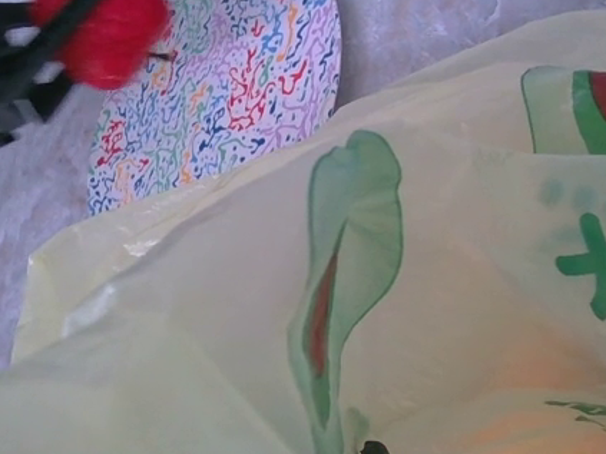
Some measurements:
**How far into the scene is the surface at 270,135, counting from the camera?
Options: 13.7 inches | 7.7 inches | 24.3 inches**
13.7 inches

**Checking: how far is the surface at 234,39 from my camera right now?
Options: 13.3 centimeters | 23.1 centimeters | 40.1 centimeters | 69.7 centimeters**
40.1 centimeters

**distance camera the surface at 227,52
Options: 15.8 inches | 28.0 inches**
15.8 inches

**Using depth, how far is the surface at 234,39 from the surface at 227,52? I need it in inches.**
0.4 inches

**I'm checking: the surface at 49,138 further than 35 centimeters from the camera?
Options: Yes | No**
Yes

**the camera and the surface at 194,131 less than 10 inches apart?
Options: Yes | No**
No

